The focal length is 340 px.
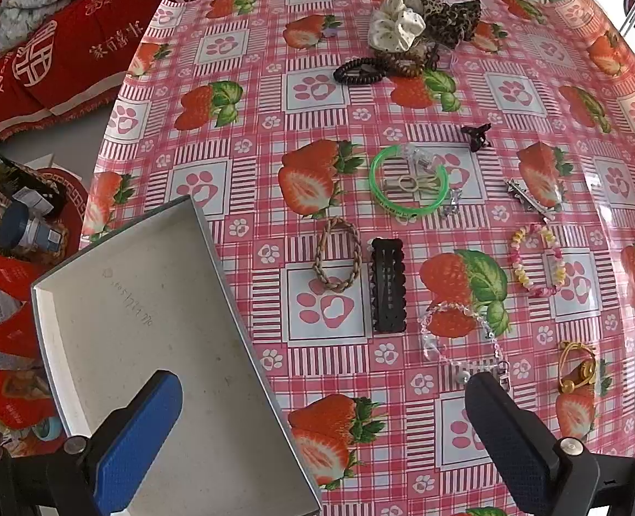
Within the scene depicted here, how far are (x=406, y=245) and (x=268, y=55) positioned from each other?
0.307 m

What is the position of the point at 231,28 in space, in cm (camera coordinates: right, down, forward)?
(-13.1, -34.9, 41.5)

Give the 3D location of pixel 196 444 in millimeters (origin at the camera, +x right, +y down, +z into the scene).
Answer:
(-110, 167, 257)

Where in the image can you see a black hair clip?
(387, 285)

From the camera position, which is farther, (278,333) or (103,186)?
(103,186)

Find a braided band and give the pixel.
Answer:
[337,255]

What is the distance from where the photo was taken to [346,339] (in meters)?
0.279

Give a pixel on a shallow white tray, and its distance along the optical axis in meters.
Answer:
(142, 285), 0.302 meters

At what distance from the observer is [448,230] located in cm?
29.9

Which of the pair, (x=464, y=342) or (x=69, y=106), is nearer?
(x=464, y=342)

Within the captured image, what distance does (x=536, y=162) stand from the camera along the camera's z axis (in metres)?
0.311

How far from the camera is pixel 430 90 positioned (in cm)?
34.8

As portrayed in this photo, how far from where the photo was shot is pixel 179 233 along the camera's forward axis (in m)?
0.313

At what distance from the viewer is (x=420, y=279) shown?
0.288m

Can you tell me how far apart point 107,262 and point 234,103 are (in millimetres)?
231

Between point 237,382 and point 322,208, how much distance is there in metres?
0.175

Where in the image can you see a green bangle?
(375, 186)

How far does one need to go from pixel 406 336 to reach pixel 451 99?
0.274 metres

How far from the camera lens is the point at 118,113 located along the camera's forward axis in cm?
36.1

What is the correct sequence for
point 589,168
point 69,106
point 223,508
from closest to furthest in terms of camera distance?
point 223,508 → point 589,168 → point 69,106

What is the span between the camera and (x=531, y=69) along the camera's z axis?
1.152ft
